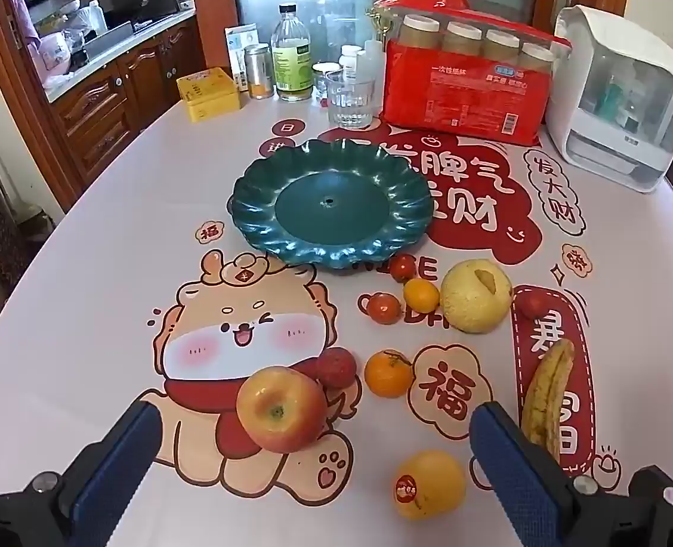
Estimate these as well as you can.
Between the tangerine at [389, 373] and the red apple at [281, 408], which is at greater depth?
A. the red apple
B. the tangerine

B

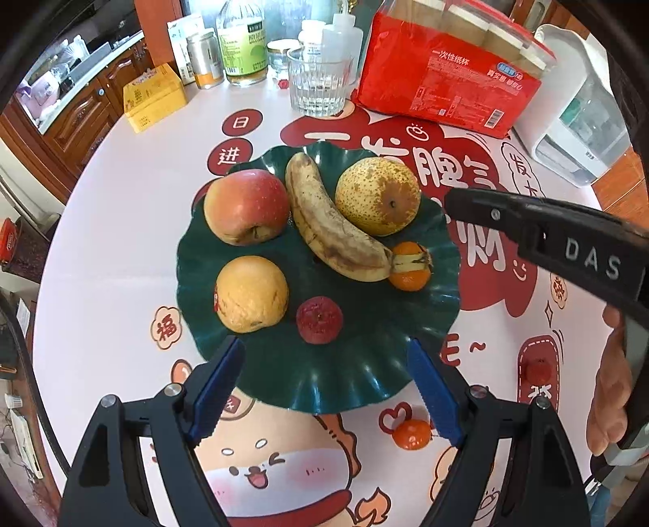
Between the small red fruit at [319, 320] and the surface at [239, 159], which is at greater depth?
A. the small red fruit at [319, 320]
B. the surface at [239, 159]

B

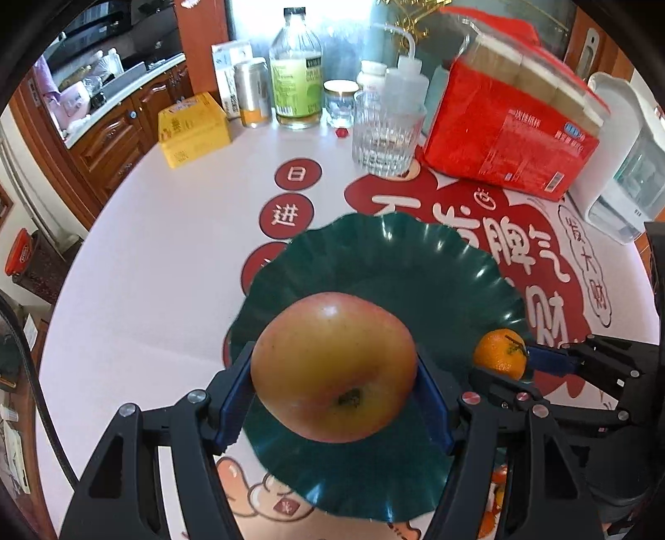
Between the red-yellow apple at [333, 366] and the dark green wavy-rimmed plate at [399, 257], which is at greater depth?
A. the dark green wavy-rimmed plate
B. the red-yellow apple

A

